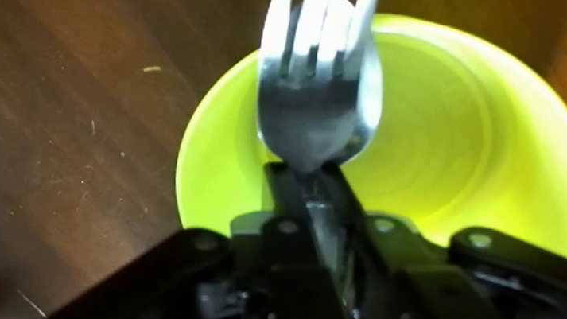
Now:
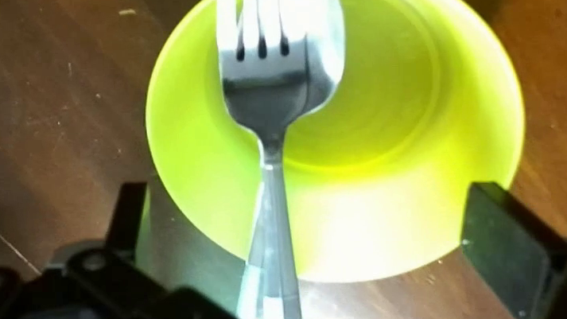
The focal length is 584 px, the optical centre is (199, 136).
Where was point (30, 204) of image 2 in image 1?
[54, 263]
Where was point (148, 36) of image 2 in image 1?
[174, 94]
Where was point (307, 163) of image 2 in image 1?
hidden
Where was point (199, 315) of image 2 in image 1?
on the gripper
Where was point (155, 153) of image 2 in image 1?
[184, 222]
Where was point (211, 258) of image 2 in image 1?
out of view
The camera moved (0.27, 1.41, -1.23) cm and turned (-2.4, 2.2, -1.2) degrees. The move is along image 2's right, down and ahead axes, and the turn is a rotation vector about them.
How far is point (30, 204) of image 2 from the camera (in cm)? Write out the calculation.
Match in image 1: (54, 263)
Lens distortion: small
Corrected for the turn = (54, 263) rotated by (2.4, -2.2, 1.2) degrees = (29, 235)
Parallax in y = 235 − 204 = 31 px
Pixels from centre = 235 − 136 = 99 px
Depth = (focal length × move down − pixels from centre × move ahead) ÷ parallax = (584 × 1.41 − 99 × (-1.23)) ÷ 31 = (823.44 − (-121.77)) ÷ 31 = 945.21 ÷ 31 = 30.5 cm
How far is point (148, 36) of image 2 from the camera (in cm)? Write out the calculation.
Match in image 1: (174, 94)
Lens distortion: small
Corrected for the turn = (174, 94) rotated by (2.4, -2.2, 1.2) degrees = (152, 68)
Parallax in y = 68 − 36 = 32 px
Pixels from centre = 68 − 136 = -68 px
Depth = (focal length × move down − pixels from centre × move ahead) ÷ parallax = (584 × 1.41 − (-68) × (-1.23)) ÷ 32 = (823.44 − 83.64) ÷ 32 = 739.8 ÷ 32 = 23.1 cm
